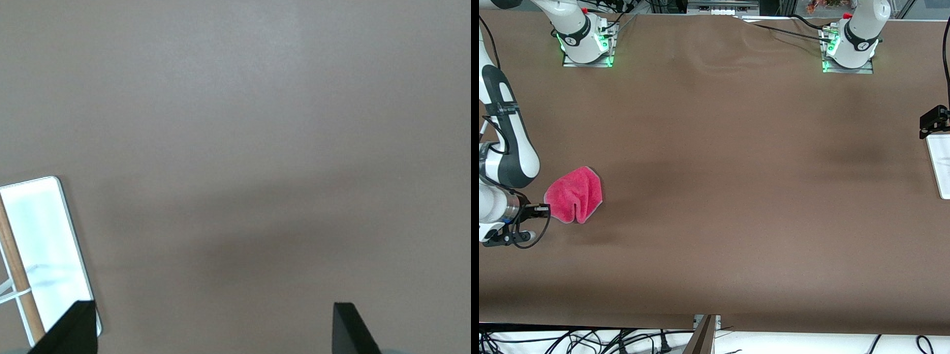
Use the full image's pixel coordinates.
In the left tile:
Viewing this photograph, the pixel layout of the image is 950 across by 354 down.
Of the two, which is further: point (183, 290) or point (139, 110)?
point (183, 290)

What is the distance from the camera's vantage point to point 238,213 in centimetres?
54.5

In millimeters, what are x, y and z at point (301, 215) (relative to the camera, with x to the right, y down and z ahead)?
(88, 51, 542)

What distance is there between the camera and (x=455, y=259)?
544mm

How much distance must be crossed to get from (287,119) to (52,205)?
0.341 m

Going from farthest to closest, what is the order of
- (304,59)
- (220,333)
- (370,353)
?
1. (220,333)
2. (304,59)
3. (370,353)

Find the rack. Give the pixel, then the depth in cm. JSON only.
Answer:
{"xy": [43, 237], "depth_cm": 56.2}

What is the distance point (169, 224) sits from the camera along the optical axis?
0.553 m

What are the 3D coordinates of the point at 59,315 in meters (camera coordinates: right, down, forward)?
(-0.252, 0.197, 0.583)

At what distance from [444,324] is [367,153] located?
0.881 feet

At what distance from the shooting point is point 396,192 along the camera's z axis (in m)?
0.530

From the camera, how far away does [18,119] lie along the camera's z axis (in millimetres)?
535

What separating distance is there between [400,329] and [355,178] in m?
0.228

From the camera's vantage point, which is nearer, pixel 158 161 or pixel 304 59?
pixel 304 59

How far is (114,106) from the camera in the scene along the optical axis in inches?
20.69

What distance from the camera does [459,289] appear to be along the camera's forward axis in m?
0.551

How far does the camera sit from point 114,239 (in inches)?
22.08

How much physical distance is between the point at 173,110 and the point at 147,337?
32.6 centimetres
